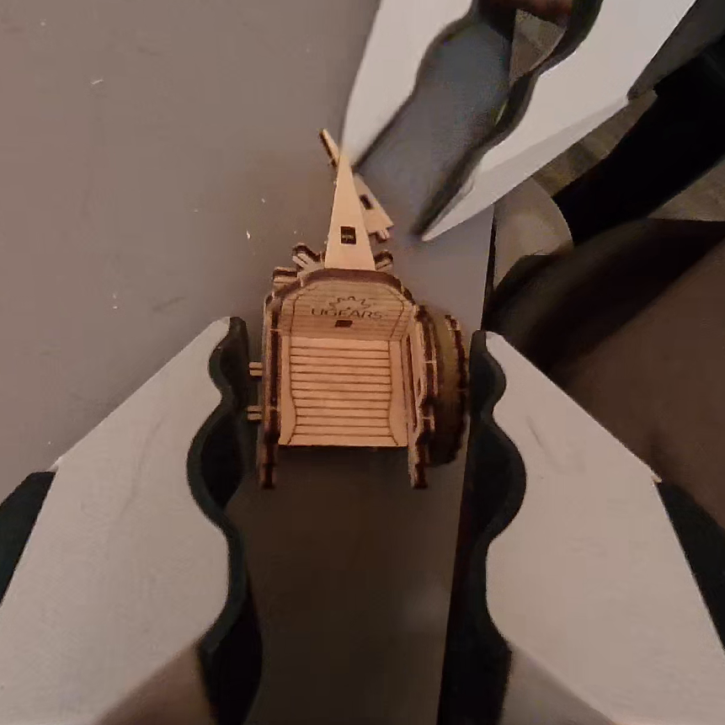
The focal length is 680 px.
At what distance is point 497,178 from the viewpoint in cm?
18.4

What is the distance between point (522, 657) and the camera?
0.068 meters

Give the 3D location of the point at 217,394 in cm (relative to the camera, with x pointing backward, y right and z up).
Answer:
(-10.9, -2.3, -0.5)

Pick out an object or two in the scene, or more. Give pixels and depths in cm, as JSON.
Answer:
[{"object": "grey bench", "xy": [2, 80], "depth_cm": 15.0}]

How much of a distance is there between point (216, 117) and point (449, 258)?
0.257ft

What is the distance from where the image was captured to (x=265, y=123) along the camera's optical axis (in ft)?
0.620

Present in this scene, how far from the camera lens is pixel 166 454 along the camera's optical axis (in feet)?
0.315

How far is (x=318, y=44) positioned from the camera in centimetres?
21.2

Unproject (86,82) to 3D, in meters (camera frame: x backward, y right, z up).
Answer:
(-0.162, -0.064, 0.064)

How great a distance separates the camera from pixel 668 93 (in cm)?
37.0

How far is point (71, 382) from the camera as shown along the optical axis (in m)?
0.136

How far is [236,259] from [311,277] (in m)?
0.043

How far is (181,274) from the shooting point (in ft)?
0.518
